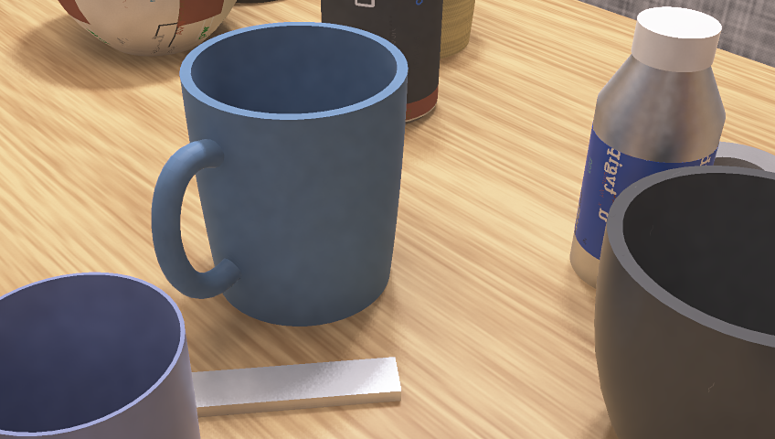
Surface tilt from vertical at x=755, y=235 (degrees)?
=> 3
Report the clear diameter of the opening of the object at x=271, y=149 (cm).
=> 7.6
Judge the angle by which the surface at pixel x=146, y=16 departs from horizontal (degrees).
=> 69
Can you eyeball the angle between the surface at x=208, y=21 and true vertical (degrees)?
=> 32
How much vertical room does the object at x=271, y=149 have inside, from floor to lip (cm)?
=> 9.3
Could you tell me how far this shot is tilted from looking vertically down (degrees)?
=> 55
